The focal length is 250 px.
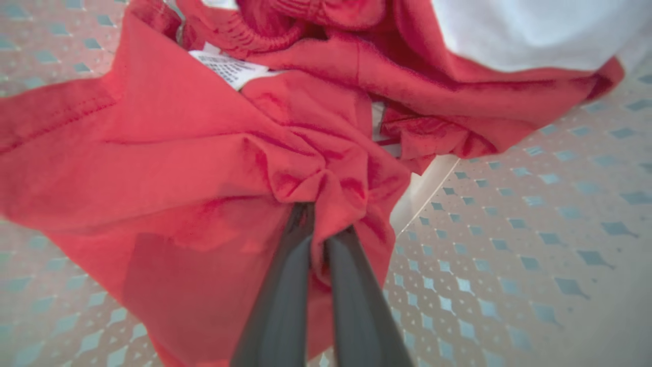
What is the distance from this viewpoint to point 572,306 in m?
0.07

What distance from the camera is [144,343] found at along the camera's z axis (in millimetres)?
115

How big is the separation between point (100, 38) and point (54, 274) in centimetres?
11.6

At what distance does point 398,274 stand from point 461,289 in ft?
0.13

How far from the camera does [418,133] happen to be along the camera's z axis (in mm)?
129

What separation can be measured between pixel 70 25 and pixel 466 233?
8.16 inches

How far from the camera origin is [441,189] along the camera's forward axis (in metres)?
0.15

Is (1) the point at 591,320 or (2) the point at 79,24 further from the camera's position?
(2) the point at 79,24

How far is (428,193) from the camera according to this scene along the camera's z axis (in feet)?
0.52

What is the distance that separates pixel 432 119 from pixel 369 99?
33mm

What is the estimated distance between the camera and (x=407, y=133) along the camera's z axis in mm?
127

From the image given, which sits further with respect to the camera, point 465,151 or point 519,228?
point 465,151

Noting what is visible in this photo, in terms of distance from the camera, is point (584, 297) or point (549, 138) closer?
point (584, 297)

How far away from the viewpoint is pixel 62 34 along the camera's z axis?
0.334 feet

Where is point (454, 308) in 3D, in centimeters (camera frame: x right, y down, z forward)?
(5.7, 5.9, 10.7)

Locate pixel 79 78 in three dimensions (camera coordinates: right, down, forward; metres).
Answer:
(-0.120, -0.048, 0.116)

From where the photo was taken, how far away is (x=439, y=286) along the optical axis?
0.12m
